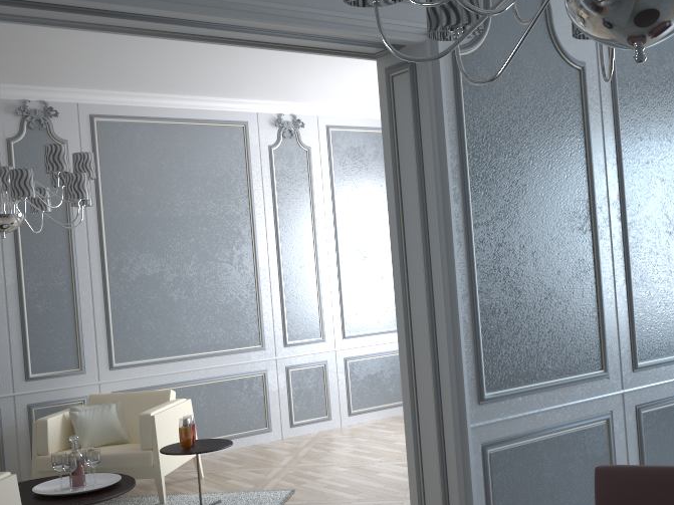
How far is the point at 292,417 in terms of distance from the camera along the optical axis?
7269 millimetres

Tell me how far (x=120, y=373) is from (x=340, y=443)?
5.70 feet

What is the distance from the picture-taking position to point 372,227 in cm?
788

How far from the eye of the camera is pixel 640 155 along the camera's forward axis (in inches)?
167

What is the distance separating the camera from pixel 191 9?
2.94 metres

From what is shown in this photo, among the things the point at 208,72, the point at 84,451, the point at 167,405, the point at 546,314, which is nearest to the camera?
the point at 546,314

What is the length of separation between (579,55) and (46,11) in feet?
7.69

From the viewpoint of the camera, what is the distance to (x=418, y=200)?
11.8 ft

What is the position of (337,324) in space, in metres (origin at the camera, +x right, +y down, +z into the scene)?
(0.00, 0.62, 7.60)

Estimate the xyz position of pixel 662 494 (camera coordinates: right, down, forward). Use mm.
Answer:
(1005, 748, 2701)

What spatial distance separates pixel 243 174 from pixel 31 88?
1.73 metres

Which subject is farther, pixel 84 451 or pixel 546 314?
pixel 84 451

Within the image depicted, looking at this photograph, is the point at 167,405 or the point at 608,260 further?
the point at 167,405

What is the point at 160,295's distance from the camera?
6.70m

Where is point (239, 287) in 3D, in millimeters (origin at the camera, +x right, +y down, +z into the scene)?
(-771, 280, 7086)

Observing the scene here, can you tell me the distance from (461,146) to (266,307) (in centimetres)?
390

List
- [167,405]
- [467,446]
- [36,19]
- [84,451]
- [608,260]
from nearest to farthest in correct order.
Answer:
[36,19] < [467,446] < [608,260] < [84,451] < [167,405]

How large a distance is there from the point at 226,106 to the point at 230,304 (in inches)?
61.6

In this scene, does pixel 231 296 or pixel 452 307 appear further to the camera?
pixel 231 296

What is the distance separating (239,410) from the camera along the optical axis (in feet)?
23.0

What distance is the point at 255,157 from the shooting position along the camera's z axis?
285 inches

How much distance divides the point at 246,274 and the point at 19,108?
2078mm

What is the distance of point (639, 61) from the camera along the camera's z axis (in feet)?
4.94
